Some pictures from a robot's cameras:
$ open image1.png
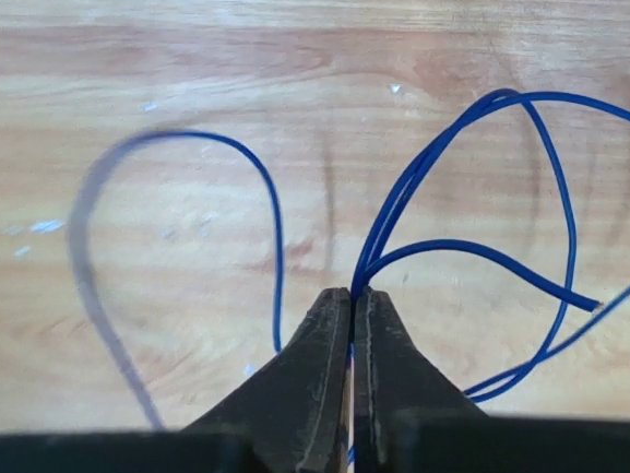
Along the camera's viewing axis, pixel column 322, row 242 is 212 mm out.
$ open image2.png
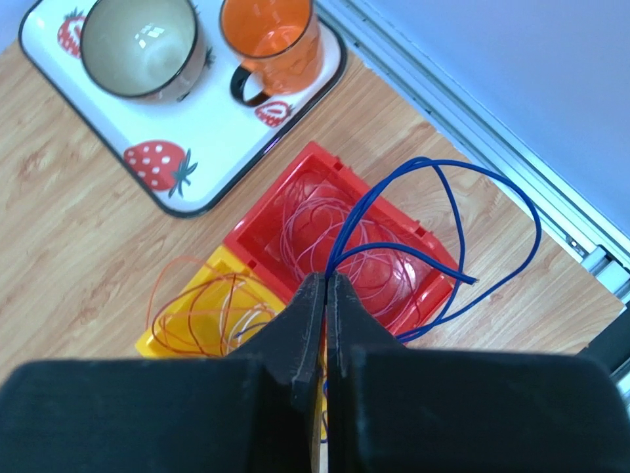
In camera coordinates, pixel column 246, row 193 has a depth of 457 mm.
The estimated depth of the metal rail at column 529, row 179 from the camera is 433 mm.
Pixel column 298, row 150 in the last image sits 453 mm from the camera.
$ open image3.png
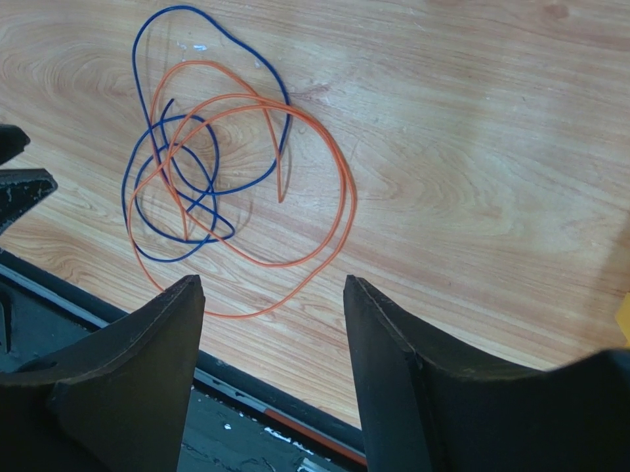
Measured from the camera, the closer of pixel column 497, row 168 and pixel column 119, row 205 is pixel column 497, row 168.
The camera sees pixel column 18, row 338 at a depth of 391 mm.
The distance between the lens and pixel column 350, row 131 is 229 mm.
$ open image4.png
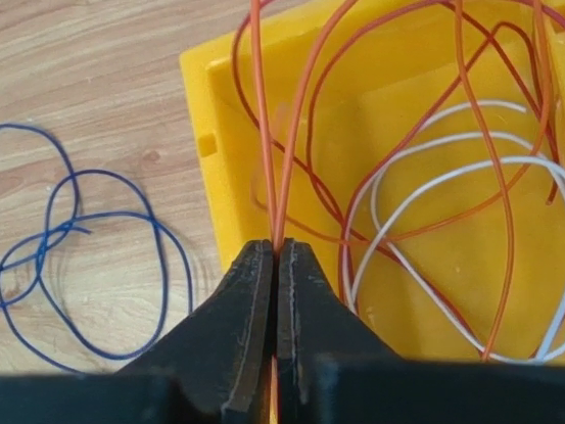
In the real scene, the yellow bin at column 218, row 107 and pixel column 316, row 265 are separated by 101 mm, point to point.
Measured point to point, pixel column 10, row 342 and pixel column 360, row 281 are 190 mm apart.
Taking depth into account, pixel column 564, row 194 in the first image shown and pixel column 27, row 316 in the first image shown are 176 mm apart.
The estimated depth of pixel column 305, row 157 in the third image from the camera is 242 mm.
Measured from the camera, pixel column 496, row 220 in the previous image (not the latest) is 221 mm away.
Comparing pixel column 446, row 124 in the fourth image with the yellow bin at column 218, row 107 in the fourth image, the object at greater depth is pixel column 446, row 124 in the fourth image.
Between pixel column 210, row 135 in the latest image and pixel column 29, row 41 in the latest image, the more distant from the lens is pixel column 29, row 41 in the latest image.
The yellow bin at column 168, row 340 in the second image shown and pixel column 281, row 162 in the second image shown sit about 210 mm from each other.
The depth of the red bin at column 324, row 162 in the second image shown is 365 mm.
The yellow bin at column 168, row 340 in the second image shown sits 384 mm from the camera.
